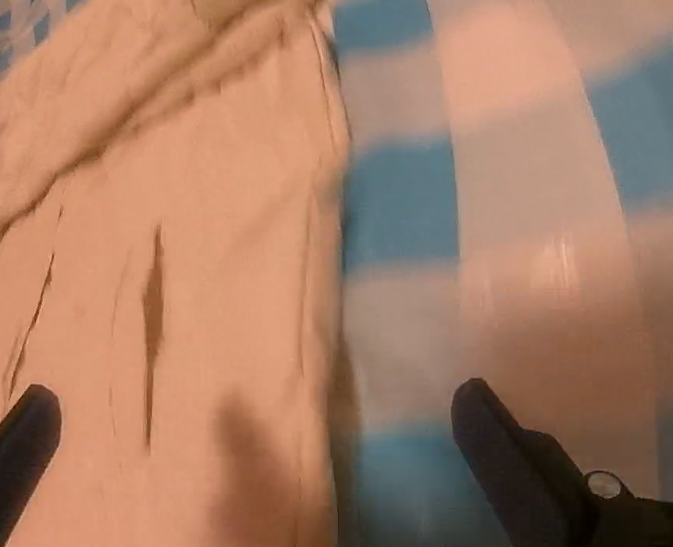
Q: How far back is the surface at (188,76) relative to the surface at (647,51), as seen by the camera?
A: 6.3 inches
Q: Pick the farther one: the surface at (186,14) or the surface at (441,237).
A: the surface at (186,14)
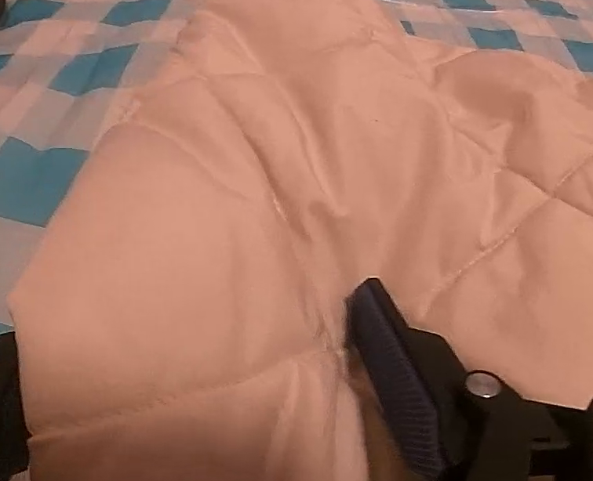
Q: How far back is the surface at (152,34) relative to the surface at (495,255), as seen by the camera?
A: 8.4 inches
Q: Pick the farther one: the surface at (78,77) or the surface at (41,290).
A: the surface at (78,77)
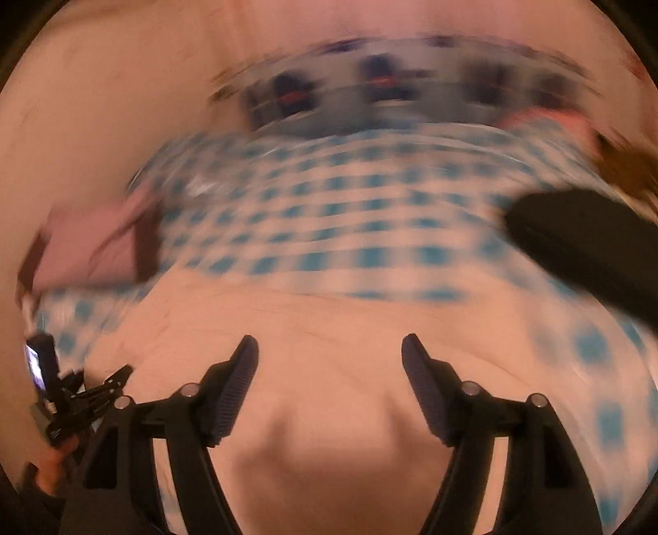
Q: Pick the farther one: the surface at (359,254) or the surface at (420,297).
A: the surface at (359,254)
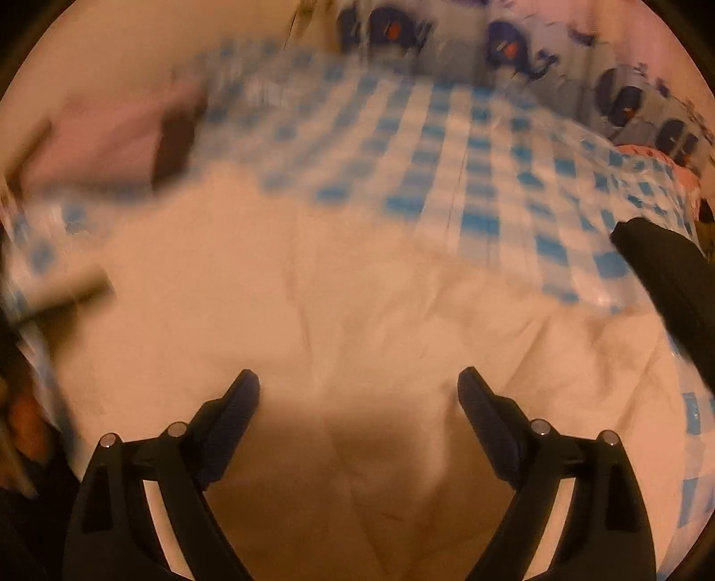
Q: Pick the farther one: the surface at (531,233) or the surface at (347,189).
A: the surface at (347,189)
